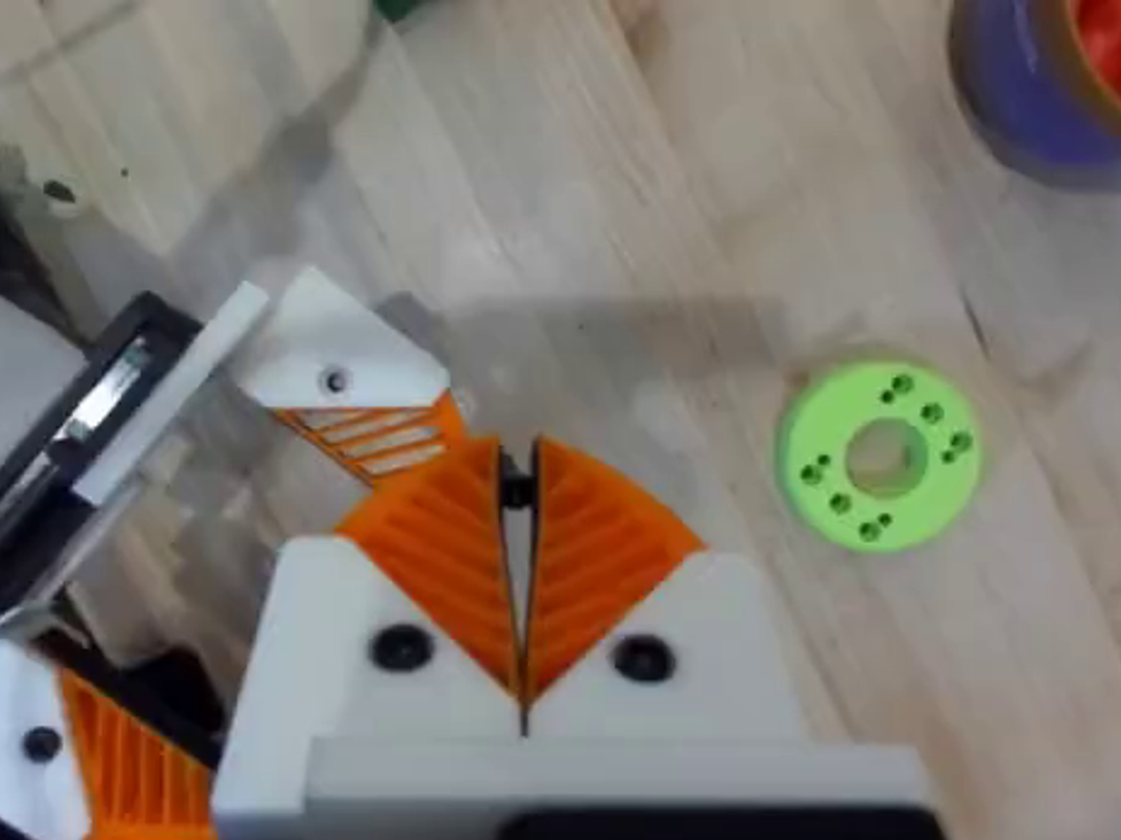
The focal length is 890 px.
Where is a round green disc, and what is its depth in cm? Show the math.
Position in the image: (880, 410)
Endpoints: (778, 456), (979, 456)
Size in the image = 979 − 778 = 201 px
True size ≈ 9.0 cm
Depth = focal length × true size ÷ size in the image = 890 × 9.0 ÷ 201 = 39.9 cm
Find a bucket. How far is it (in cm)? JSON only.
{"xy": [1056, 122], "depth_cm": 34.3}
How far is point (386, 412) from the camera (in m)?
0.256
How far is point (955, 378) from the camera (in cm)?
41.8
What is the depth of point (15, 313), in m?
0.205
